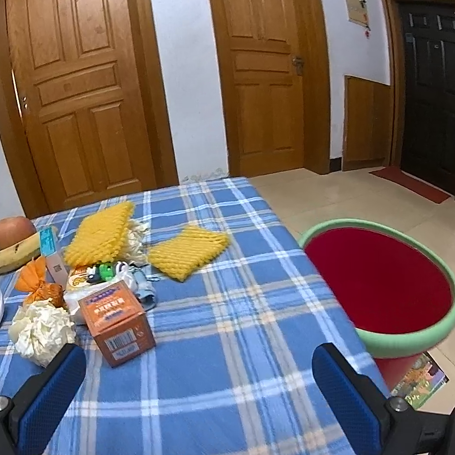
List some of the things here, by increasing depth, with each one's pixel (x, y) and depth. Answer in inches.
orange cardboard box: [117, 322]; 7.6 in
white crumpled paper ball: [38, 330]; 7.6 in
orange plastic bag: [31, 280]; 10.3 in
yellow sponge cloth: [101, 236]; 11.2 in
yellow sponge cloth: [178, 257]; 11.7 in

